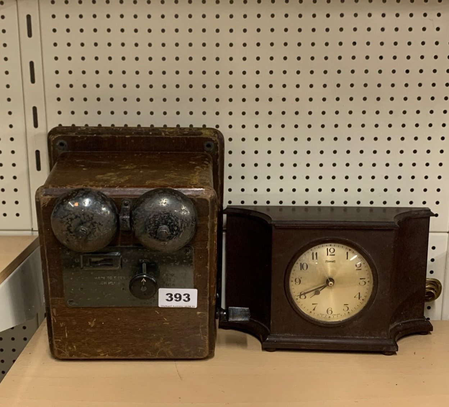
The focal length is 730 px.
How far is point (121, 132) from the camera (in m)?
0.86
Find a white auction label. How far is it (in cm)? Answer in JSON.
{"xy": [177, 297], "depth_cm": 77.7}
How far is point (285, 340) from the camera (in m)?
0.83
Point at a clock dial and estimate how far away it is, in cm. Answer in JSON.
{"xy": [331, 282], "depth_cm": 82.1}
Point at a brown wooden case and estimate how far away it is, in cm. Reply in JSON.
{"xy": [131, 180], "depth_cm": 76.3}
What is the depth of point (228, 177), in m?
0.90
